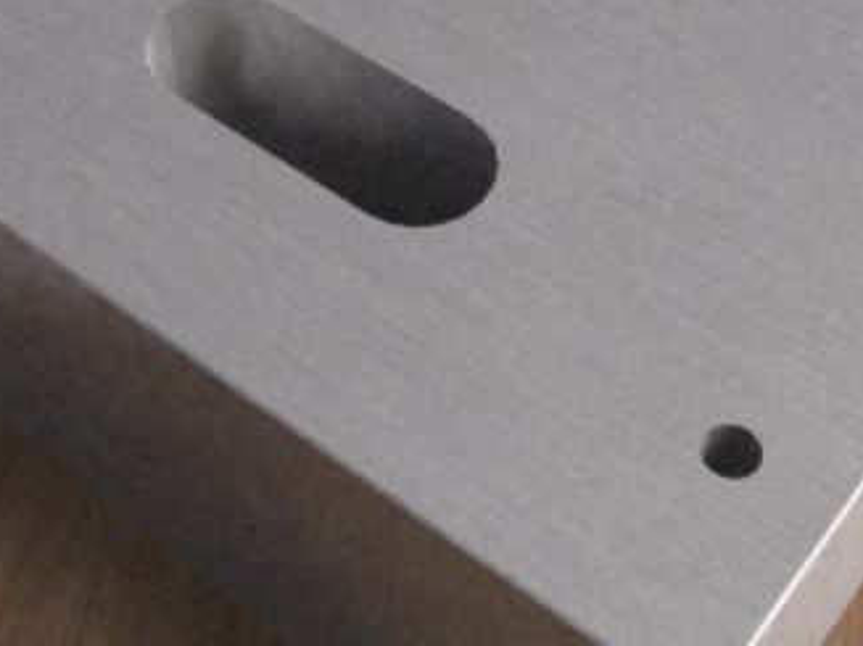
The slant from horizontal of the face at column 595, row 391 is 0 degrees.
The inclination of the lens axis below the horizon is 55 degrees.
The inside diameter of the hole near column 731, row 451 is 0.3 inches.
